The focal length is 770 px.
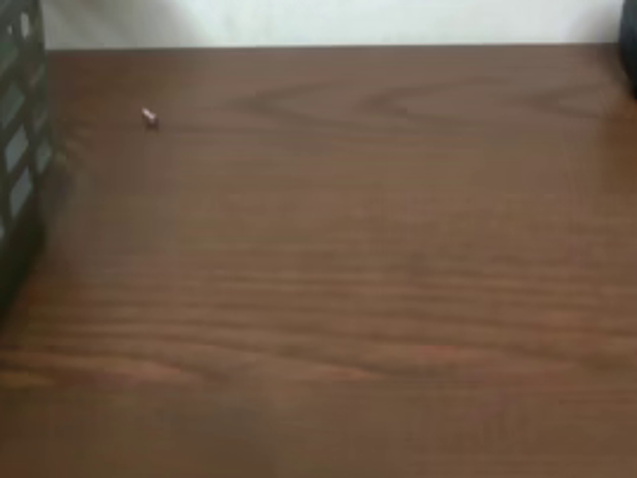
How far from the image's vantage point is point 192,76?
0.565 m

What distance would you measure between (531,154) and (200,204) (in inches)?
8.00

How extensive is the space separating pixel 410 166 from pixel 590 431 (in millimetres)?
203

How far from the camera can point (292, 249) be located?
0.398 m

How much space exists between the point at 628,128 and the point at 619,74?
8.6cm

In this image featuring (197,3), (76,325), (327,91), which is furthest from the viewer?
(197,3)

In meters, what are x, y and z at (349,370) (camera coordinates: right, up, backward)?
(0.013, -0.055, -0.332)

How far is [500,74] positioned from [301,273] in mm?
266

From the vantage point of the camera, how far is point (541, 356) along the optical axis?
33.6 centimetres

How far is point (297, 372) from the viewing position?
331 millimetres

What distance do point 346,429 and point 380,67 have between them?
1.105ft

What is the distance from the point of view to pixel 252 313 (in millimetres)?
359

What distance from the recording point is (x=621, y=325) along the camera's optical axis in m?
0.350

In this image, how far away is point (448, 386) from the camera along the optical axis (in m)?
0.324

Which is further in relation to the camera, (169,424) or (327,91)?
(327,91)

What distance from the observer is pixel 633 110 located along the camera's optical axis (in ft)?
1.691

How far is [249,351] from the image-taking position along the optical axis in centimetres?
34.2

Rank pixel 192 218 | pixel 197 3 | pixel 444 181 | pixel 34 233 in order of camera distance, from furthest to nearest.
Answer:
pixel 197 3 → pixel 444 181 → pixel 192 218 → pixel 34 233

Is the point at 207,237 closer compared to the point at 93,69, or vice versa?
the point at 207,237

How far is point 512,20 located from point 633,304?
12.21 inches

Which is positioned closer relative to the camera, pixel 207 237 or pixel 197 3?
pixel 207 237

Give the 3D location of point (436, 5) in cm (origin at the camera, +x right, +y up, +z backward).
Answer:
(9.3, 18.3, -58.7)

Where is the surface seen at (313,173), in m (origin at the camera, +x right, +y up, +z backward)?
(-0.003, 0.039, -0.454)
